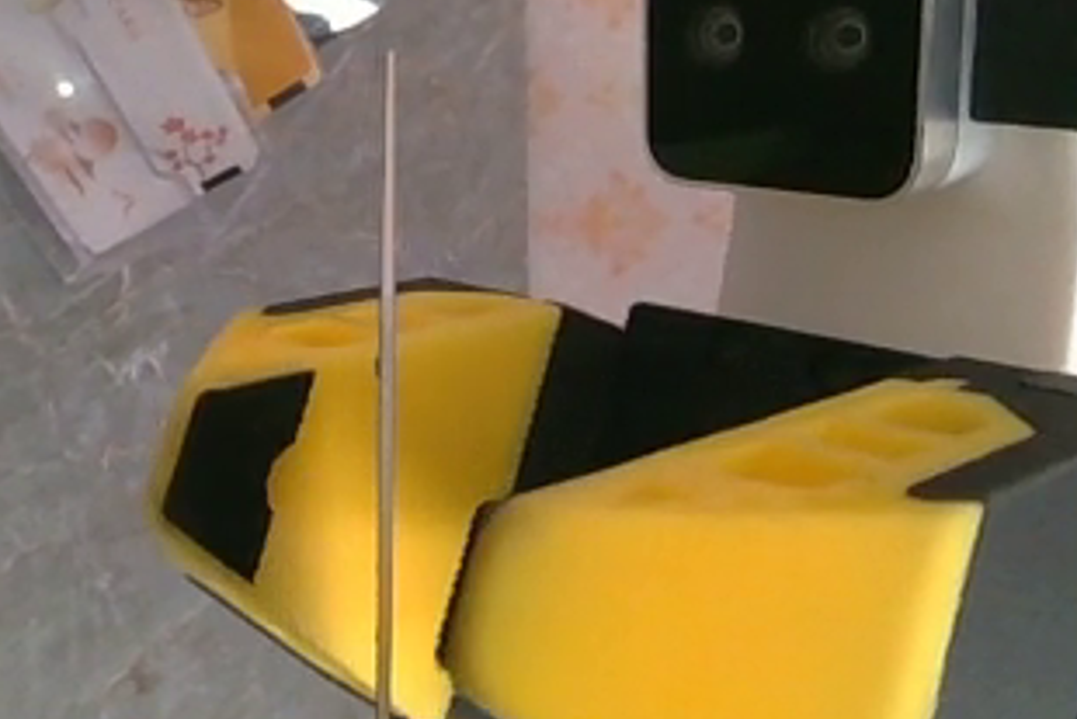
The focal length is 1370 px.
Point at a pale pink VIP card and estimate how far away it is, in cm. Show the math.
Location: (126, 22)
Edge pixels: (95, 68), (186, 18)
Span in the image = √((186 − 95)² + (68 − 18)²) = 104 px
Actual span ≈ 2.8 cm
Distance = focal length × actual span / span in the image = 1370 × 2.8 / 104 = 36.9 cm
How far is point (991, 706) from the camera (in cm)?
11.1
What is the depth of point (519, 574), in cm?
10.3
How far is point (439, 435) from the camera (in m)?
0.167
